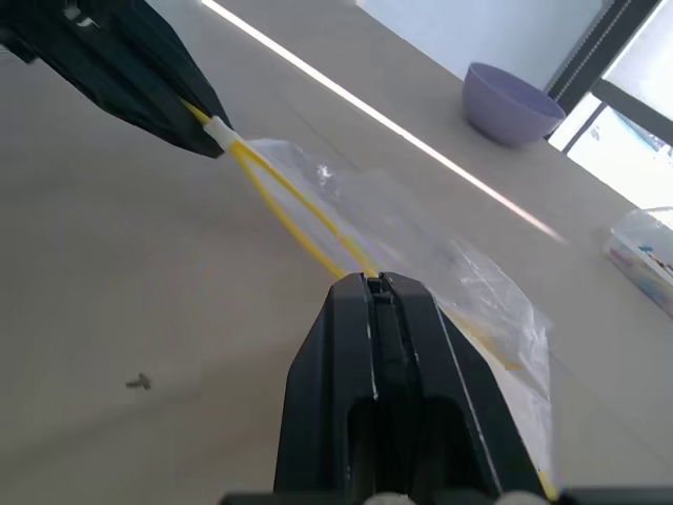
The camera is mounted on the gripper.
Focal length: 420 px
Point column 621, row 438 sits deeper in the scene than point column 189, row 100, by 2.3 in.
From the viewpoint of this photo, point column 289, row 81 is 15.6 in away.
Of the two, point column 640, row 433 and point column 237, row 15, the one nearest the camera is point column 640, row 433.
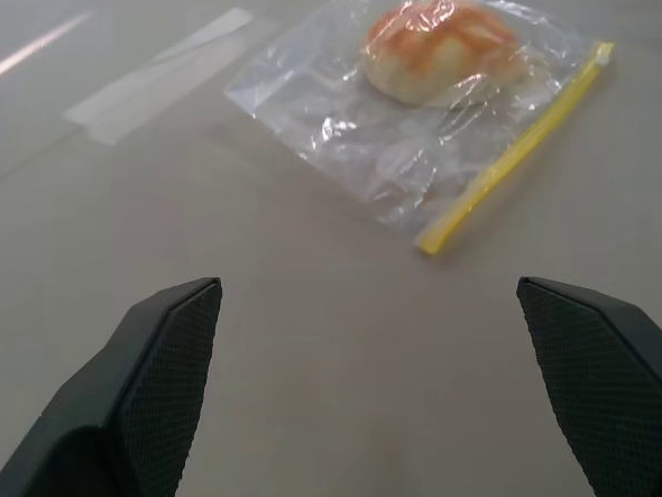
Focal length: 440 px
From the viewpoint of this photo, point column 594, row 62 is 11.0 in away.
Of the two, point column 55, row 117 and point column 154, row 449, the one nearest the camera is point column 154, row 449.
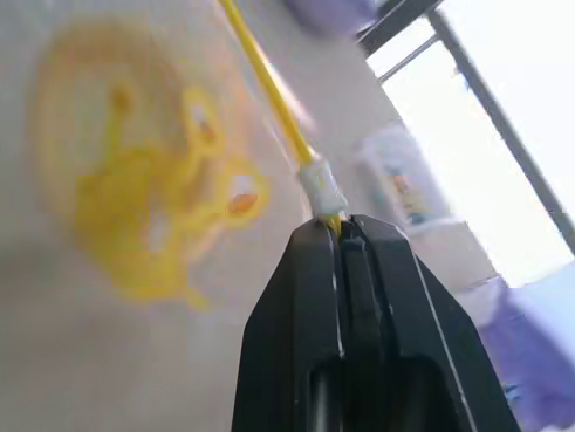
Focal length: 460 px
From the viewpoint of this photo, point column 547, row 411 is 13.4 in away.
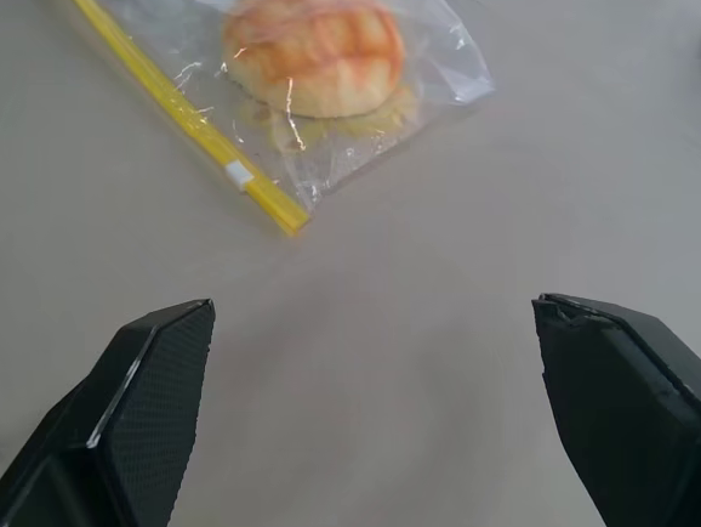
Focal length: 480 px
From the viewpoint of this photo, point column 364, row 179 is 8.5 in away.
